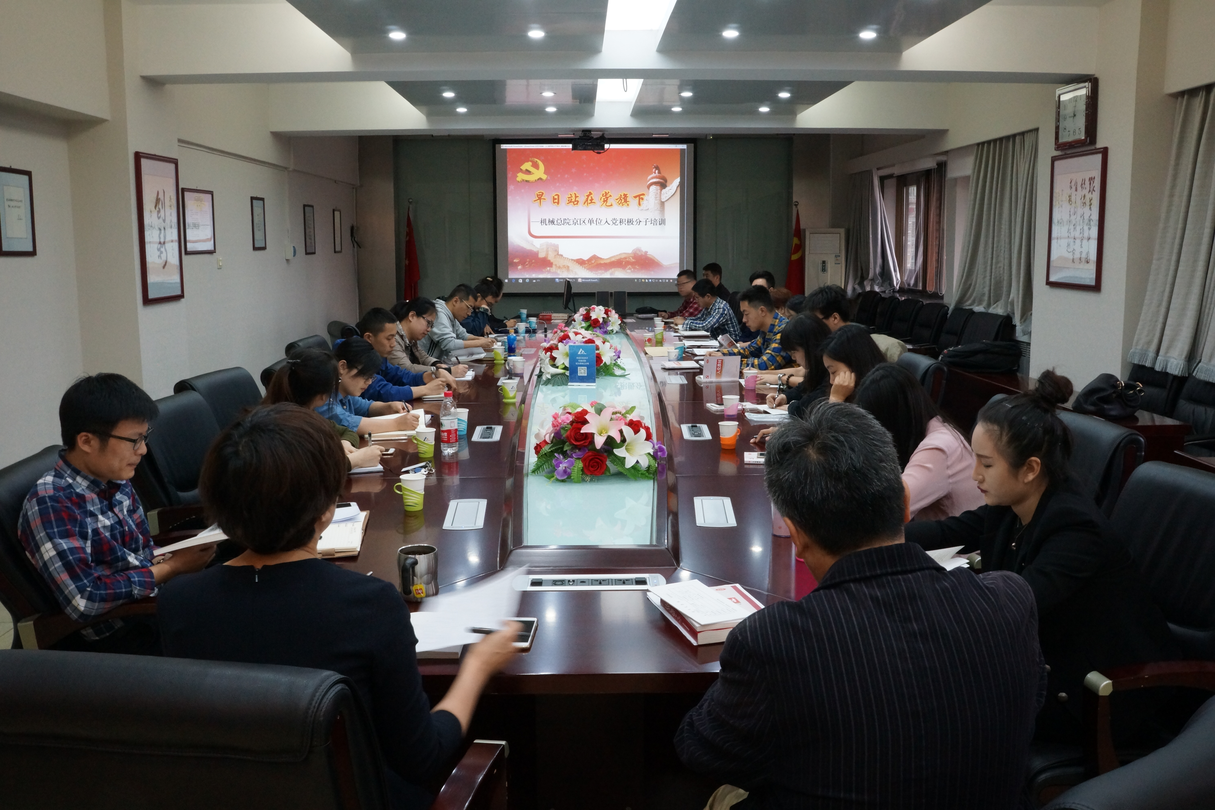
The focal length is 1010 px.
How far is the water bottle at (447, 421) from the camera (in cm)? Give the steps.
Edges: (448, 390), (450, 460)
Actual size ≈ 25.8 cm
Size in the image = √((450 - 448)² + (460 - 390)²) = 70 px
Depth = focal length · actual size / size in the image = 1010 · 25.8 / 70 = 372.3 cm
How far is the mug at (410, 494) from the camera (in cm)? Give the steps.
Edges: (410, 472), (410, 511)
Actual size ≈ 11.5 cm
Size in the image = 511 - 472 = 39 px
Depth = focal length · actual size / size in the image = 1010 · 11.5 / 39 = 297.8 cm
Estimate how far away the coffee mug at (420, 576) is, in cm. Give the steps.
Edges: (418, 544), (418, 601)
Actual size ≈ 12.3 cm
Size in the image = 601 - 544 = 57 px
Depth = focal length · actual size / size in the image = 1010 · 12.3 / 57 = 217.9 cm
